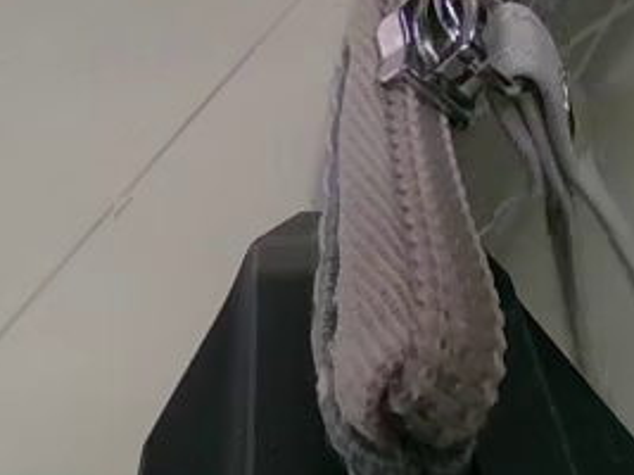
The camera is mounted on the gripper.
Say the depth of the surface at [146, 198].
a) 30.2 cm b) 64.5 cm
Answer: a
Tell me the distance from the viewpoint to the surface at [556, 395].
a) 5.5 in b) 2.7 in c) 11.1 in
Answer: b
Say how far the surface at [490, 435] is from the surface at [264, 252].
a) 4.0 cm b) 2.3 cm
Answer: b
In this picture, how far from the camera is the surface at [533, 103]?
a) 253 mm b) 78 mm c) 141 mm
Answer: b
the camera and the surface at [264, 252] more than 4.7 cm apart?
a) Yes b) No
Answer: a
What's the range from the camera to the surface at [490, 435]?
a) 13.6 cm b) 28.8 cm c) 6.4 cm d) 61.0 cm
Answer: c
